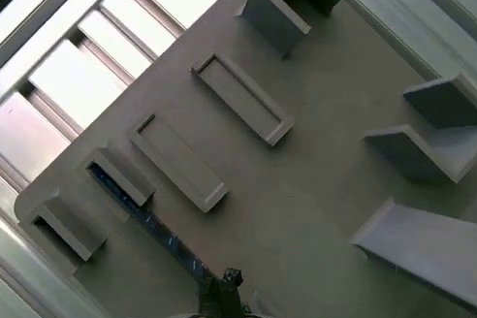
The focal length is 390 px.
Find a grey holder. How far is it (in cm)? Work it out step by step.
Location: (440, 161)
Edge pixels: (399, 172), (474, 89)
Size in the image = √((474 - 399)² + (172 - 89)²) = 112 px
True size ≈ 5.2 cm
Distance = focal length × true size / size in the image = 390 × 5.2 / 112 = 18.1 cm
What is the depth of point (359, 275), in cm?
20.4
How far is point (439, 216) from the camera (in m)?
0.16
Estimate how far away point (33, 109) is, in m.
0.21
